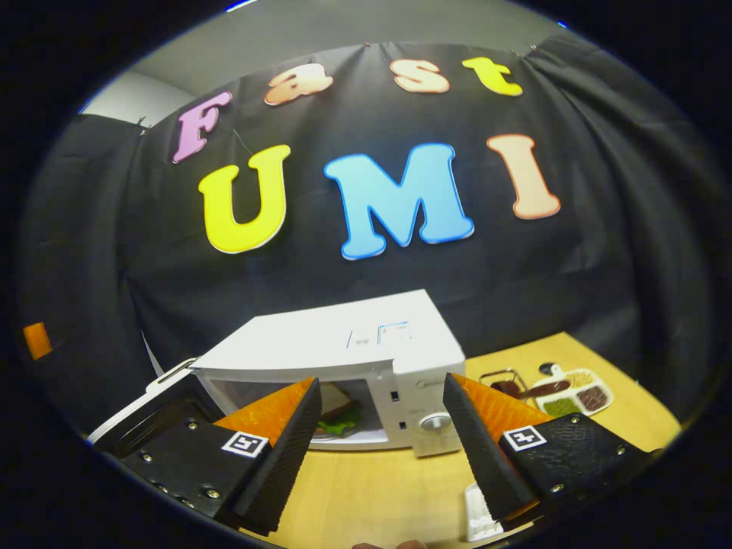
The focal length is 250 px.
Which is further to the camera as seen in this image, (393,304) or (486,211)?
(486,211)

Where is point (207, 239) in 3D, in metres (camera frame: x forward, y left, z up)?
(0.613, 0.477, 0.120)

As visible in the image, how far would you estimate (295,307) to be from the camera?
24.94 inches

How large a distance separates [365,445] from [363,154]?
74.5 centimetres

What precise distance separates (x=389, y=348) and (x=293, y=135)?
67.3 centimetres

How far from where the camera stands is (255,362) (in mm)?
307

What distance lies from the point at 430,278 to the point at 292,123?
64.9 cm

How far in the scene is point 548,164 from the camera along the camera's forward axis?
0.52 metres

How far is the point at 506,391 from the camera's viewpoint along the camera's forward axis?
0.33 meters

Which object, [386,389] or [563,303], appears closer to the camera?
[386,389]

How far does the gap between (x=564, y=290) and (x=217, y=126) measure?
1.28 metres

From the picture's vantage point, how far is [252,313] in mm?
635

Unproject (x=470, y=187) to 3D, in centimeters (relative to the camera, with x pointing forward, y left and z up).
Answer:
(57.1, -27.3, 26.3)

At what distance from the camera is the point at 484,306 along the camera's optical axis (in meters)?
0.59

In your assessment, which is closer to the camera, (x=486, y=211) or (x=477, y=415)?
(x=477, y=415)

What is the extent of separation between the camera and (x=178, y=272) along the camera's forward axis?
61.8cm

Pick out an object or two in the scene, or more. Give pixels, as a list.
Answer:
- wooden table [375, 488]

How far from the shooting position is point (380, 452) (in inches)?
13.23
